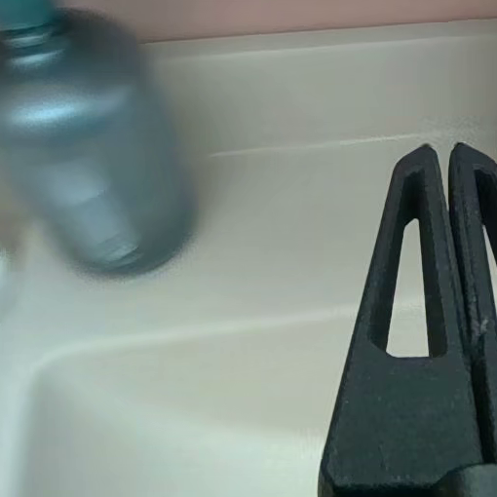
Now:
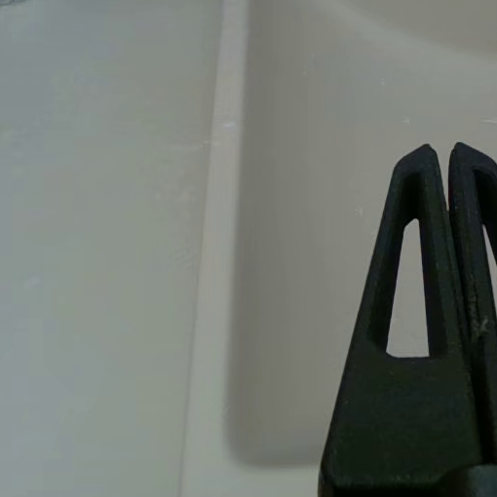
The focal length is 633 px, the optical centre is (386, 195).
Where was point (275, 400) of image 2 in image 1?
out of view
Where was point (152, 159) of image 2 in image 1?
out of view
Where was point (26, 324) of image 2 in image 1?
out of view
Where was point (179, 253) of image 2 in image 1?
out of view
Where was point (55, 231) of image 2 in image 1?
out of view
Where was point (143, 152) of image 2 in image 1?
out of view
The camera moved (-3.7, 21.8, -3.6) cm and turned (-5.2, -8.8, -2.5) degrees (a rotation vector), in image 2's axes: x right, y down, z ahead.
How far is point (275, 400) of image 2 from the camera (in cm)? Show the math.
In image 1: out of view, so can't triangulate
Estimated depth ~ 26.1 cm
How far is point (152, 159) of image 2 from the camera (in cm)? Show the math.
In image 1: out of view, so can't triangulate
Estimated depth ~ 36.8 cm
